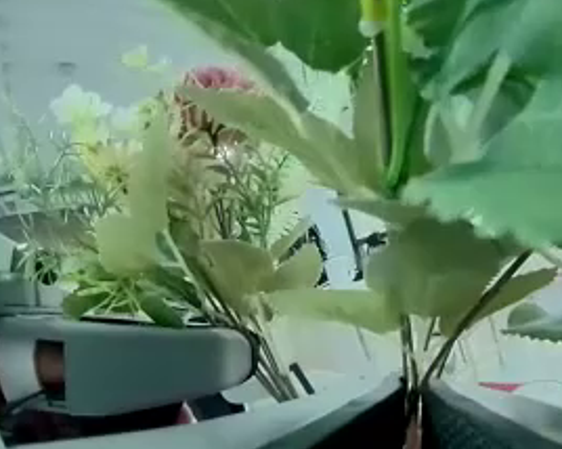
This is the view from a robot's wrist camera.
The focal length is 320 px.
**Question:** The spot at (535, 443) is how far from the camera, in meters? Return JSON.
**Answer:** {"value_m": 0.046}

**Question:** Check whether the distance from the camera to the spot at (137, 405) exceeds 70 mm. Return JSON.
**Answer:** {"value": true}

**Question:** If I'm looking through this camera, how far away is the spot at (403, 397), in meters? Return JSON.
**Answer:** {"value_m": 0.091}

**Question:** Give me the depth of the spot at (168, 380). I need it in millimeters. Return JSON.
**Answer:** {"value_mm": 117}

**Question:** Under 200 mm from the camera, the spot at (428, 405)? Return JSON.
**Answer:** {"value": true}

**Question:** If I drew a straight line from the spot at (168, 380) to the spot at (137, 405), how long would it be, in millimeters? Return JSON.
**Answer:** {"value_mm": 16}

